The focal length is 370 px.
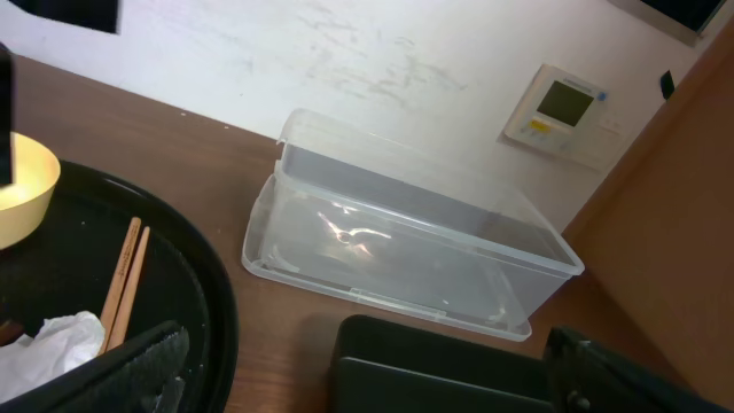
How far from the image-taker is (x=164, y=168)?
0.43 m

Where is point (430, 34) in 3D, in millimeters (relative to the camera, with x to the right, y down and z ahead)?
(98, -249, 543)

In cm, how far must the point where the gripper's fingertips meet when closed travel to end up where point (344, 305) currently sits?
26.1

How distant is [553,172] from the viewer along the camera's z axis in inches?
26.80

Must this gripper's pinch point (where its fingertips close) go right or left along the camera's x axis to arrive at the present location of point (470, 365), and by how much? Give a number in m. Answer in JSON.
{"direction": "right", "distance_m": 0.090}

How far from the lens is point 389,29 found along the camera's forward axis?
0.54 metres

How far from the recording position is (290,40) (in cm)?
53.4

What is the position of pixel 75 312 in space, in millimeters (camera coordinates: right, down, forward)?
(-191, 71, 244)

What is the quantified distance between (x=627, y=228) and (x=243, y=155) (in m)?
0.65

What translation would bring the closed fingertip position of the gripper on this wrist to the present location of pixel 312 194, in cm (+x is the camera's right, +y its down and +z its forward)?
(-4.0, -4.3, 19.7)

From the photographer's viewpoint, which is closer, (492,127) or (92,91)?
(92,91)

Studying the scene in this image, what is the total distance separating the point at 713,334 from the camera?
1.591ft

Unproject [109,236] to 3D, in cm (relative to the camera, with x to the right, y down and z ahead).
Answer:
(-21.1, 2.6, 30.6)

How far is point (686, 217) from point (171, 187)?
2.346 ft

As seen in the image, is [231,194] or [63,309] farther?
[231,194]

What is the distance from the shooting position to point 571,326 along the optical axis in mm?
484

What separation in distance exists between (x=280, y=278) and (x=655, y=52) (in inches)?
26.13

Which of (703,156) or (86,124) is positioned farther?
(703,156)

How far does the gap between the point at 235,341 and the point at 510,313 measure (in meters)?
0.28

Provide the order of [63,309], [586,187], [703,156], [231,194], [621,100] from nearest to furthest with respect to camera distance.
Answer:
1. [63,309]
2. [231,194]
3. [703,156]
4. [621,100]
5. [586,187]

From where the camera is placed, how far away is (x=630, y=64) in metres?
0.59

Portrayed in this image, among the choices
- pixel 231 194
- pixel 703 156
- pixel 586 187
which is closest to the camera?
pixel 231 194

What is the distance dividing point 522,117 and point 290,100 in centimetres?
37.9

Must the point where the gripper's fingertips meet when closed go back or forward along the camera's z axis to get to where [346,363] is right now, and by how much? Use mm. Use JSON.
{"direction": "forward", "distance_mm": 197}

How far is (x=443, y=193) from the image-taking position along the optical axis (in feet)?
1.69

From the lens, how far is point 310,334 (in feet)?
1.01

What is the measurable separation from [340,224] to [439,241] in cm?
8.8
